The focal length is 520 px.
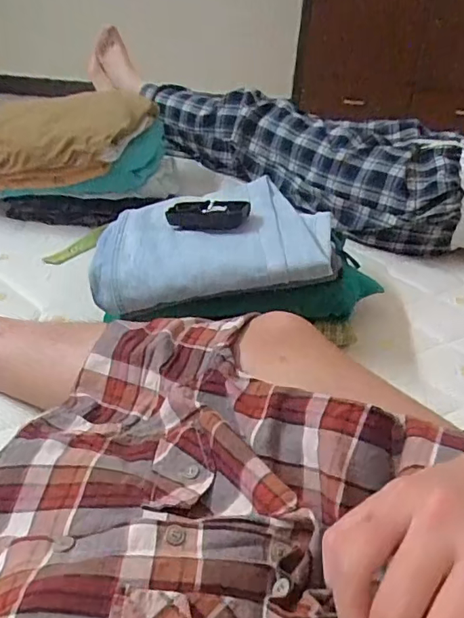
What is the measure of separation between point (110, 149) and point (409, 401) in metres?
0.685

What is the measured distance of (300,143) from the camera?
3.439ft

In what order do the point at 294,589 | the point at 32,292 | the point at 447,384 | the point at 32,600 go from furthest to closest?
the point at 32,292 → the point at 447,384 → the point at 294,589 → the point at 32,600

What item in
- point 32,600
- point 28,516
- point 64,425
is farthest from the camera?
point 64,425

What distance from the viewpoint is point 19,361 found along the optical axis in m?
0.603

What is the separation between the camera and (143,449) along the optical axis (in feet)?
1.497

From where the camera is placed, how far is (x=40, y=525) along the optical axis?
37.0 cm

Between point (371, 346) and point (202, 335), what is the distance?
0.299 metres

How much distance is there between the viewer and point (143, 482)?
408mm

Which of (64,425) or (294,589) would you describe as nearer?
(294,589)

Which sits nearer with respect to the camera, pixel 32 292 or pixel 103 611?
pixel 103 611

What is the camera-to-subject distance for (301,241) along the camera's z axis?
25.91 inches

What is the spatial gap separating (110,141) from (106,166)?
4.9cm

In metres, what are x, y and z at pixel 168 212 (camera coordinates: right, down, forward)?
(-0.089, -0.134, 0.726)

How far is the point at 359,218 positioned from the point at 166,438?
0.623 m

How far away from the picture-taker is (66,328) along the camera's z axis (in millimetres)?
614

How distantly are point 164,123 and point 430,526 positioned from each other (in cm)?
122.4

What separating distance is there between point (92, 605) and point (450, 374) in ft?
1.871

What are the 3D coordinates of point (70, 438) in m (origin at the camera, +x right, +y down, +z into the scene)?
(-0.138, 0.111, 0.446)

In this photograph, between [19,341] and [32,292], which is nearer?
[19,341]

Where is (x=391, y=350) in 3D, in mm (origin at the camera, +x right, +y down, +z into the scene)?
(223, 58, 731)

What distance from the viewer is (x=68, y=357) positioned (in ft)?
1.889

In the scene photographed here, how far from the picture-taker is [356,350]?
70.9 centimetres
